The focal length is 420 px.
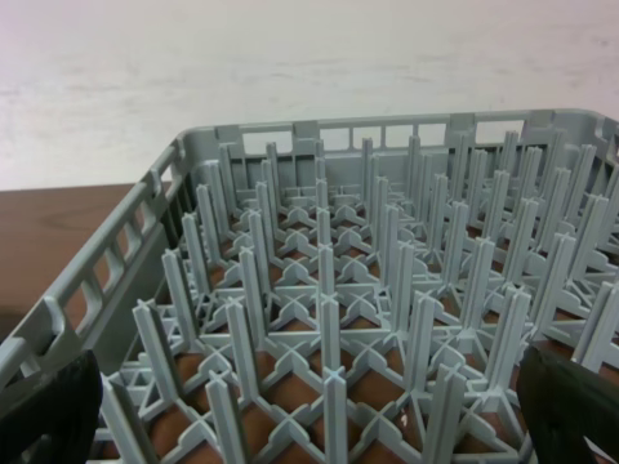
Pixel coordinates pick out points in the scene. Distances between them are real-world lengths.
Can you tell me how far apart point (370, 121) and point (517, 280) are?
0.820 ft

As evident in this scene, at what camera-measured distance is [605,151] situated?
17.99 inches

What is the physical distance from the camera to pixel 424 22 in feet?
1.727

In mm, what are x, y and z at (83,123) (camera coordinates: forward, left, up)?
(576, 315, 152)

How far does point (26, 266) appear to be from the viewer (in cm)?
44.3

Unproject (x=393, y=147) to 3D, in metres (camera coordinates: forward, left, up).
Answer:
(0.552, -0.111, 0.111)

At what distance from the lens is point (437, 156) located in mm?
499

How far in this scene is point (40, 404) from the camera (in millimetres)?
75

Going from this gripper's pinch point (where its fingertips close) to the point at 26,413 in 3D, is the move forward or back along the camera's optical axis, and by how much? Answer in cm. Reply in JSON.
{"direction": "back", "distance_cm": 2.4}

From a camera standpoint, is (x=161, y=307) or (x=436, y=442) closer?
(x=436, y=442)

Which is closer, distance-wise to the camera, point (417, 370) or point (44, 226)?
point (417, 370)

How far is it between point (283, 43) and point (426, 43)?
0.185 m

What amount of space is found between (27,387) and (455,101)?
0.600 metres

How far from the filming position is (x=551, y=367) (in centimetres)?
8.3

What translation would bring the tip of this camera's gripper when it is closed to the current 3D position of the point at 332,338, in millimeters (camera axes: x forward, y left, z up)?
(150, -14, -28)

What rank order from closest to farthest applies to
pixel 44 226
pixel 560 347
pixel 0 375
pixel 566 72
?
pixel 0 375
pixel 560 347
pixel 44 226
pixel 566 72

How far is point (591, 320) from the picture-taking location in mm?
251

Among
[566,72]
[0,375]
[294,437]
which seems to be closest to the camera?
[0,375]

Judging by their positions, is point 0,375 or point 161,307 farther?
point 161,307

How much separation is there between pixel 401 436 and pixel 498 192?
25.0 cm

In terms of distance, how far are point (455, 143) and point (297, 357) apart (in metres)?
0.340

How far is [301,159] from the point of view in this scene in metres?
0.512

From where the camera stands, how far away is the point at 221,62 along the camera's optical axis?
1.778 ft

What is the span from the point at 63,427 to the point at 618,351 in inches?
12.78

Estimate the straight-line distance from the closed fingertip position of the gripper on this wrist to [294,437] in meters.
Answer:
0.173

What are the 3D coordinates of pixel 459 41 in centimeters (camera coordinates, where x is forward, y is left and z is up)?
(53.9, -19.4, 24.6)

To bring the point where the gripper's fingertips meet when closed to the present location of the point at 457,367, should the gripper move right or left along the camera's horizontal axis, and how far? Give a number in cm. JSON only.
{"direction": "right", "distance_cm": 9.8}
